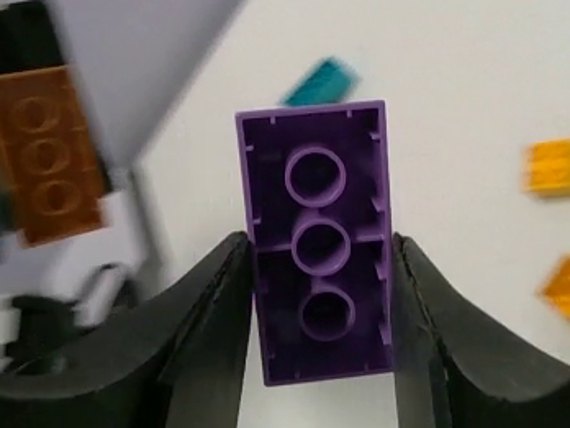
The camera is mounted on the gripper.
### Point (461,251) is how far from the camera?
43.9cm

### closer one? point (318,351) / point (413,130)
point (318,351)

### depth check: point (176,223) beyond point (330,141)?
yes

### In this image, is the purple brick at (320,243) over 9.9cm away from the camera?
yes

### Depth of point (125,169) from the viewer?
92.6cm

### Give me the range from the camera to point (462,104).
47.4cm

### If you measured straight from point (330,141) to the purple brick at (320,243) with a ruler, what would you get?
2.3cm

